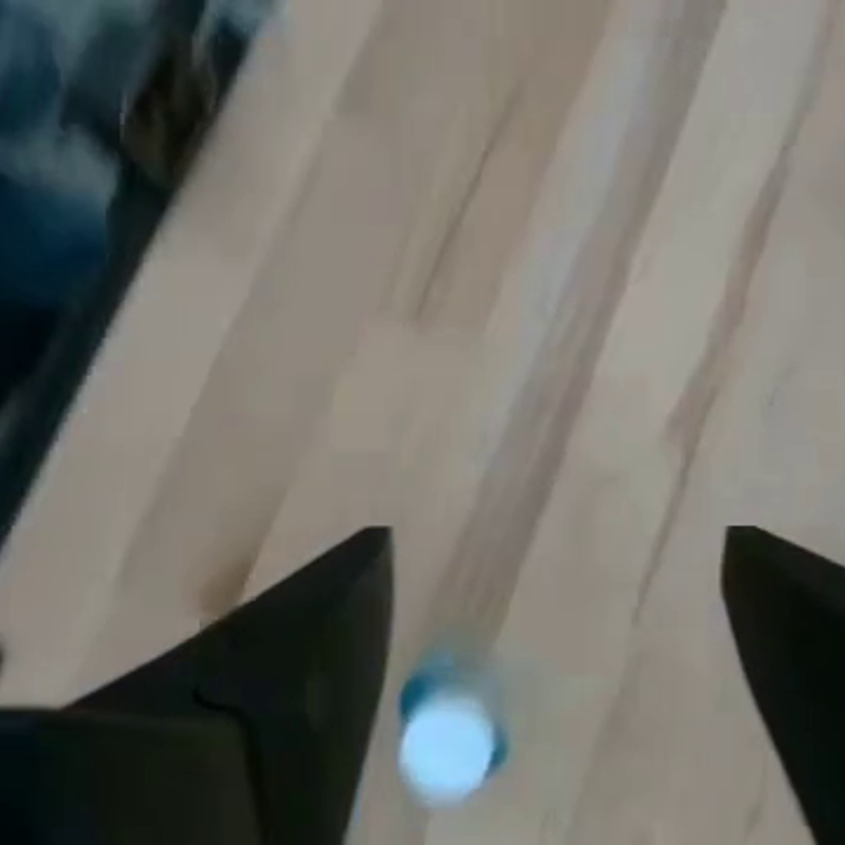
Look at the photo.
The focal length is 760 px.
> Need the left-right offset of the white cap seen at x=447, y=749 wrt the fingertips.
left: 0.020 m
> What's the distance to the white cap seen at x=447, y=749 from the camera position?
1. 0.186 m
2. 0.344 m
1. 0.186 m
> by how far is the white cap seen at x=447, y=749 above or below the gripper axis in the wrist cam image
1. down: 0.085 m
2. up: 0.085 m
1. down: 0.085 m
